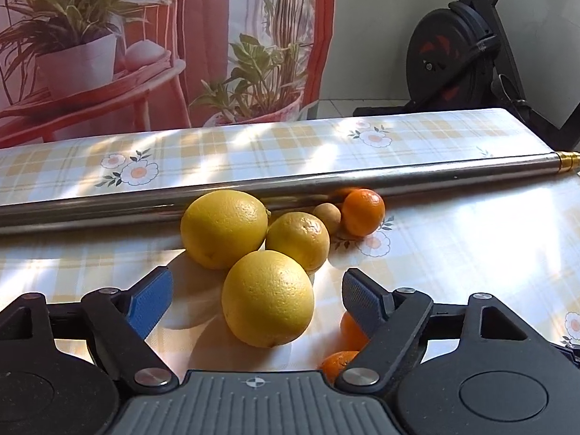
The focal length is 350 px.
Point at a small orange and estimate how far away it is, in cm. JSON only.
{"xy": [363, 209], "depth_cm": 26.4}
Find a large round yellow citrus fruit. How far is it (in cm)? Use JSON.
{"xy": [266, 295], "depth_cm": 18.1}
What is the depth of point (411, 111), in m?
1.260
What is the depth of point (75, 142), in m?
0.380
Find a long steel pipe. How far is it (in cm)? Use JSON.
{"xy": [298, 190], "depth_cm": 28.1}
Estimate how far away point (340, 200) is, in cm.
28.5
